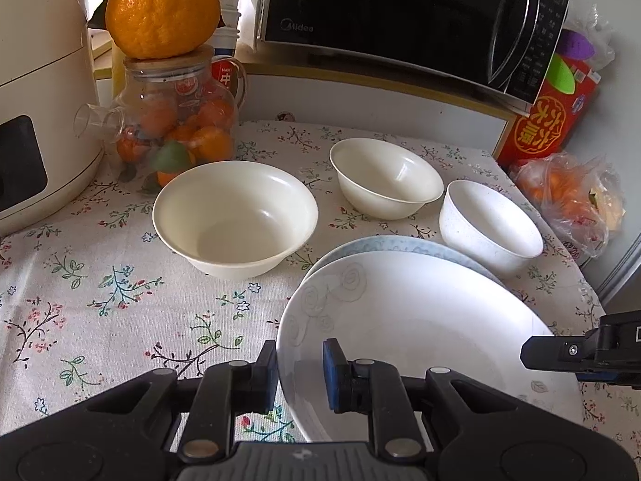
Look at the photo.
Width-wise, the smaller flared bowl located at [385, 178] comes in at one hundred eight millimetres.
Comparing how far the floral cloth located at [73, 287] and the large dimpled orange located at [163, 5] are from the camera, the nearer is the large dimpled orange.
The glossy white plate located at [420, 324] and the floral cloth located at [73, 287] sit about two hundred forty-four millimetres from each other.
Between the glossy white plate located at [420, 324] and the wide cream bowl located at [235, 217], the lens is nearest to the glossy white plate.
